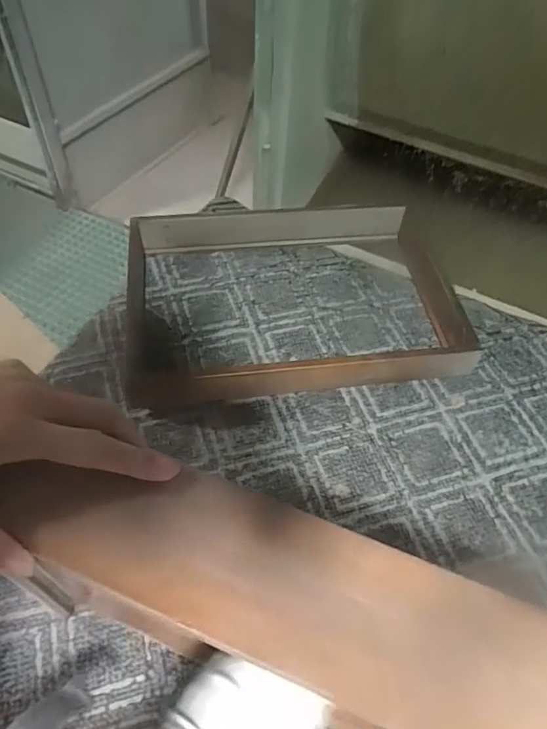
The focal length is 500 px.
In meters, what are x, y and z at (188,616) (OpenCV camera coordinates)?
(-0.042, 0.125, 0.248)

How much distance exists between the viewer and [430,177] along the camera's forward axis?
5.743 feet

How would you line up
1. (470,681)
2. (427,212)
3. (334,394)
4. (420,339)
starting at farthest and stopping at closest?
(427,212) > (420,339) > (334,394) > (470,681)

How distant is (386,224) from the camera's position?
90.5 cm

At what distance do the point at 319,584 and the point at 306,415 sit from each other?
0.467 m

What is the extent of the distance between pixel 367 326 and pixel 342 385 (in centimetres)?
14.7

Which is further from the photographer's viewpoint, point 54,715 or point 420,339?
point 420,339

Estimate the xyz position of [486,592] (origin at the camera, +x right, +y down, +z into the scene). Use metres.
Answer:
(0.112, 0.120, 0.262)

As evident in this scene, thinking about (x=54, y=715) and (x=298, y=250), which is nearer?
(x=54, y=715)

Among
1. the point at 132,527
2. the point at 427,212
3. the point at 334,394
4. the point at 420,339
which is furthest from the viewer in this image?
the point at 427,212

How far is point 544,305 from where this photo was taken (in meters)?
2.108

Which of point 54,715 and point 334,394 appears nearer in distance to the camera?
point 54,715

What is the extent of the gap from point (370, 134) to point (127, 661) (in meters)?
1.564

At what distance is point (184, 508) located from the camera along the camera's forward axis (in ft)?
0.931

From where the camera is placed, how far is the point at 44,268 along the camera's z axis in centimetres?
225.0

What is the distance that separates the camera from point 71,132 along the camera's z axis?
2.126 metres

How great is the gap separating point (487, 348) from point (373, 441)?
266mm

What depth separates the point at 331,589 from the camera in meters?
0.261

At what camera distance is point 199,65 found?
2531 mm

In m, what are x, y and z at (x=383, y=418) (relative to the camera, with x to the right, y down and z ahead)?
(0.161, 0.079, 0.733)

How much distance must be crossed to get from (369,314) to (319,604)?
0.645 meters

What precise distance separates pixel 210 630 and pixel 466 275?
2.266 metres

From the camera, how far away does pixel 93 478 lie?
284 mm
